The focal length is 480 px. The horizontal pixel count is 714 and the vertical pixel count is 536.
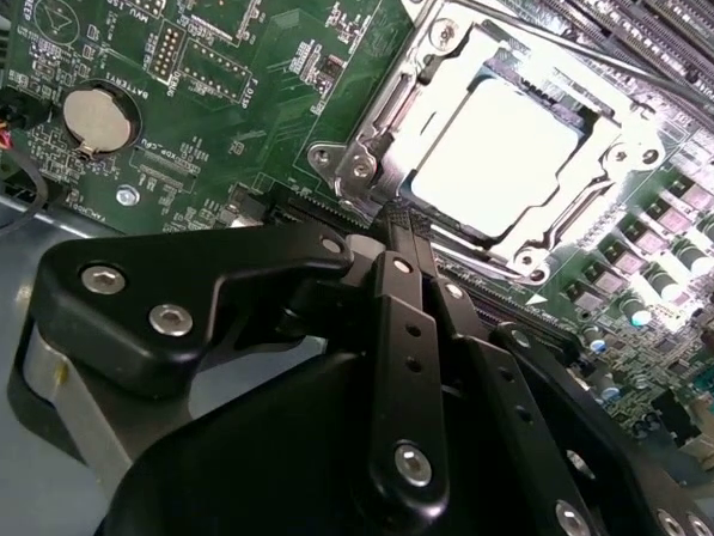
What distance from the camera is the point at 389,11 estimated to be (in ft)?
0.436

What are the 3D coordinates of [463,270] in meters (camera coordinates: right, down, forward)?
(0.041, 0.001, 0.181)

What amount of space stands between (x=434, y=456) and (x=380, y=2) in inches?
4.74

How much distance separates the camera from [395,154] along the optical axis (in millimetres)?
149

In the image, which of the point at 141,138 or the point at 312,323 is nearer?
the point at 312,323

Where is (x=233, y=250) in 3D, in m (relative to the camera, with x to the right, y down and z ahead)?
(-0.024, -0.003, 0.094)

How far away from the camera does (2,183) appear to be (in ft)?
0.517

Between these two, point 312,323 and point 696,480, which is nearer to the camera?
point 312,323

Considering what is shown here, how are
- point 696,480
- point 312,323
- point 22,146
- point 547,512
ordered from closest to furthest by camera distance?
1. point 547,512
2. point 312,323
3. point 22,146
4. point 696,480

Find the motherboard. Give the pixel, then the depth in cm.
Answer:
(245, 114), 15.0 cm

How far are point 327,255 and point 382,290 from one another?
15 mm

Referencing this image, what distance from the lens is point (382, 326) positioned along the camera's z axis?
3.51 inches

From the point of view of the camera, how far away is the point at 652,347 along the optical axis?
204 millimetres

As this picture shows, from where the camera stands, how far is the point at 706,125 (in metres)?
0.148

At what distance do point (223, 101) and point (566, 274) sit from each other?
0.139 meters

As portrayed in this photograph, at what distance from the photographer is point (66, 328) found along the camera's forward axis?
6.9cm

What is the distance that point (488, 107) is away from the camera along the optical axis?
140mm

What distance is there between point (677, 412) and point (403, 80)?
193 mm
